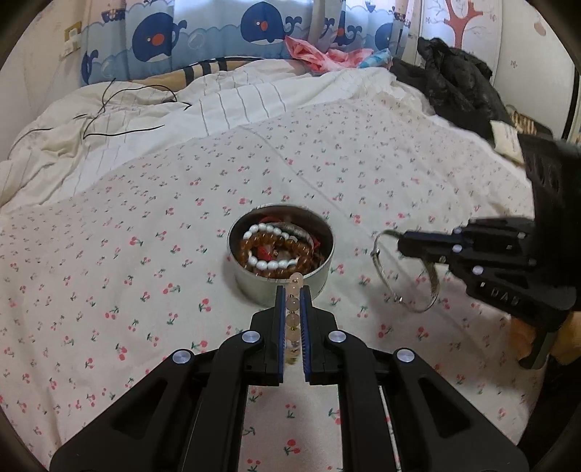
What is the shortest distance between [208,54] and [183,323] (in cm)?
101.2

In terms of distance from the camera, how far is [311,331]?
0.083 m

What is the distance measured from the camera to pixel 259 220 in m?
0.236

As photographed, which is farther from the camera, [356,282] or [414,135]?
[414,135]

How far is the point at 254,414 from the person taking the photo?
5.35 inches

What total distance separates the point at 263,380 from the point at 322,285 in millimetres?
152

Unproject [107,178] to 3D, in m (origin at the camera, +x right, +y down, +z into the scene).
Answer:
(-0.367, -0.117, 0.331)

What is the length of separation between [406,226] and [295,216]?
14.7 centimetres

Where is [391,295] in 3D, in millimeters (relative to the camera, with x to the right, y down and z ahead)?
(104, 60, 207)

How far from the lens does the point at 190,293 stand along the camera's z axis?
20.2cm

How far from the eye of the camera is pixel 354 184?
316 mm

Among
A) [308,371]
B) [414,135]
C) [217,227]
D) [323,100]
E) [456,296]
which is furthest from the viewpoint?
[323,100]

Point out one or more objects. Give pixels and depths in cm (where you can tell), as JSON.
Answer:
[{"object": "thin black cable", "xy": [125, 89]}, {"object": "round metal tin", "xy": [281, 271], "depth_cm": 19.4}, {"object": "black garment", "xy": [458, 91]}, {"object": "rumpled striped duvet", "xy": [218, 105], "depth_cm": 49.0}, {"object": "cherry-print sheet", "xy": [145, 254], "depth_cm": 22.6}]

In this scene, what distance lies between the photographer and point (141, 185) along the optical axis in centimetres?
31.2

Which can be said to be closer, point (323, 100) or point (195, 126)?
point (195, 126)

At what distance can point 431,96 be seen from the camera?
23.31 inches

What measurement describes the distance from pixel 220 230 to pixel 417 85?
979mm

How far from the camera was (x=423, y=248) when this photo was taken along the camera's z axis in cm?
14.8
